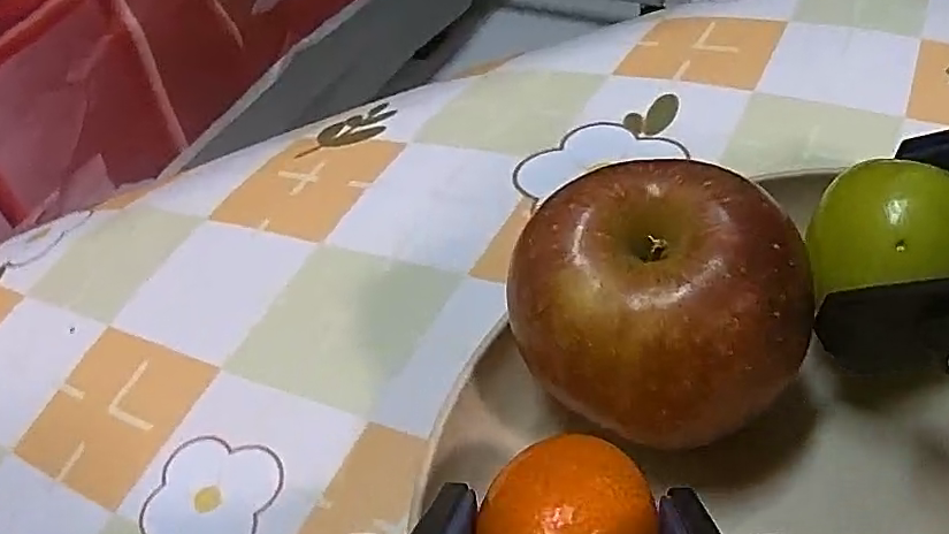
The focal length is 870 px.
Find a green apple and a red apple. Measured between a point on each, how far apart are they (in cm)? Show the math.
Green apple: pixel (889, 218), depth ≈ 18.6 cm
Red apple: pixel (659, 280), depth ≈ 16.8 cm
Offset in the image plane ≈ 5.7 cm
Depth offset = 18.6 - 16.8 = 1.8 cm
Total distance = √(offset in the image plane² + depth offset²) = √(5.7² + 1.8²) = 6.0 cm
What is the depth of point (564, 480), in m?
0.148
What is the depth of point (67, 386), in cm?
24.9
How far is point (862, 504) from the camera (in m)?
0.187
